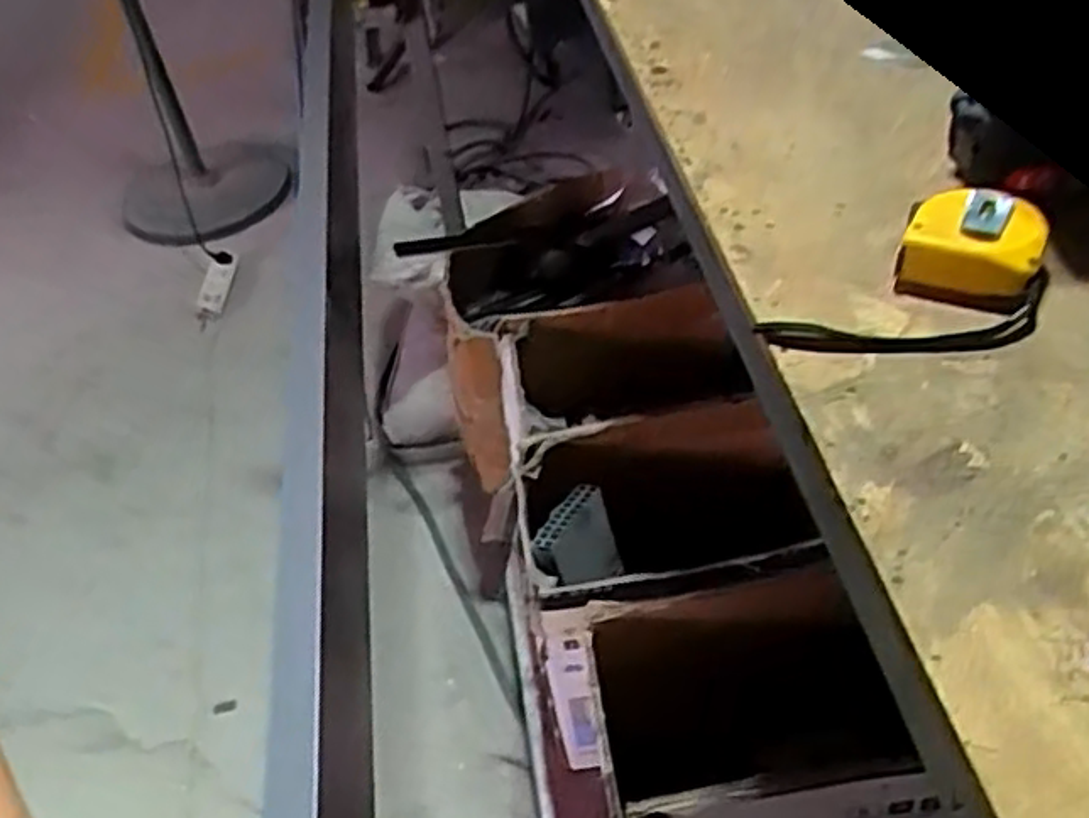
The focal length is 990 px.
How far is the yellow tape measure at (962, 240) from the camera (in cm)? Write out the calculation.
Edges: (898, 246), (1047, 245)
Actual span ≈ 7.6 cm
Apparent span = √((1047 - 898)² + (246 - 245)²) = 149 px
Distance from the camera = focal length × actual span / apparent span = 990 × 7.6 / 149 = 50.5 cm
